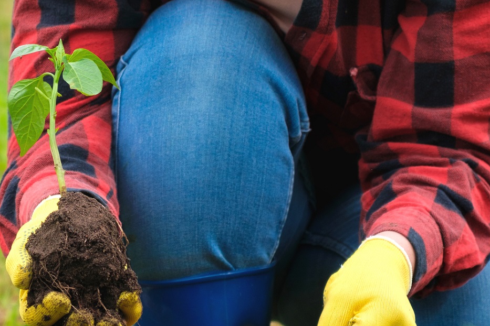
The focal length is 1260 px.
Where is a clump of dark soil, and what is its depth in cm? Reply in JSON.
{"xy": [80, 260], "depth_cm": 112.8}
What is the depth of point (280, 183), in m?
1.33
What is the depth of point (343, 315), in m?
1.19
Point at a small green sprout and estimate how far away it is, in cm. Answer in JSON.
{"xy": [44, 97], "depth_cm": 120.2}
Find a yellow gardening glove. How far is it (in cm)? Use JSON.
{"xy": [364, 321], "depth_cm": 116.4}
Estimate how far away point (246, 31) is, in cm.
136.1
